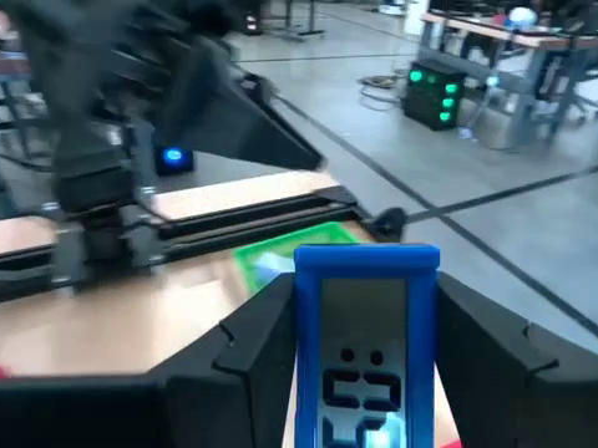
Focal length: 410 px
The point at <353, 98> sits 4.03 metres from the camera.
The point at <558, 264> is at a depth of 1.93 metres.
Measured point to point, the point at <594, 151> and the point at <353, 98> are 2.20 metres apart.
Between the point at <487, 51> and the point at <384, 188>, the more distant from the lens is the point at <487, 51>.
Relative to the camera, the point at <490, 248> sits at a depth of 2.02 metres.
The camera's distance to the point at <476, 49> comes out to 3.29 metres.
